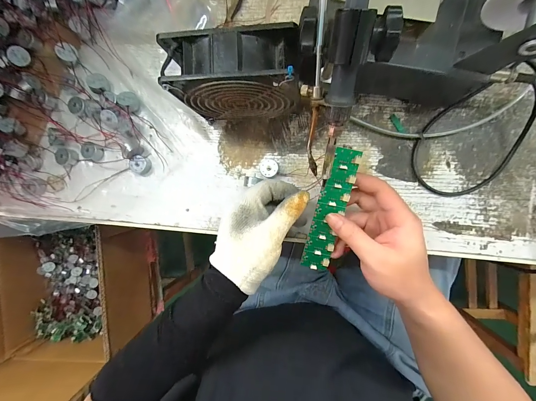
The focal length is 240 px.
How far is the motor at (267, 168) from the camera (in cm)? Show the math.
Opposite edges: (259, 168), (278, 168)
Real size ≈ 2.5 cm
Apparent size = 278 − 259 = 19 px
Distance = focal length × real size ÷ apparent size = 240 × 2.5 ÷ 19 = 31.6 cm
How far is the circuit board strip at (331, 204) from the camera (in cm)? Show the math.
Opposite edges: (349, 148), (311, 268)
Real size ≈ 13.5 cm
Apparent size = √((349 − 311)² + (268 − 148)²) = 126 px
Distance = focal length × real size ÷ apparent size = 240 × 13.5 ÷ 126 = 25.7 cm
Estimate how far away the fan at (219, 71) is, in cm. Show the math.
Opposite edges: (157, 80), (297, 74)
Real size ≈ 14.9 cm
Apparent size = √((297 − 157)² + (80 − 74)²) = 140 px
Distance = focal length × real size ÷ apparent size = 240 × 14.9 ÷ 140 = 25.5 cm
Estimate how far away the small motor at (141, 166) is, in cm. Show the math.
Opposite edges: (128, 165), (151, 165)
Real size ≈ 3.1 cm
Apparent size = 151 − 128 = 23 px
Distance = focal length × real size ÷ apparent size = 240 × 3.1 ÷ 23 = 32.3 cm
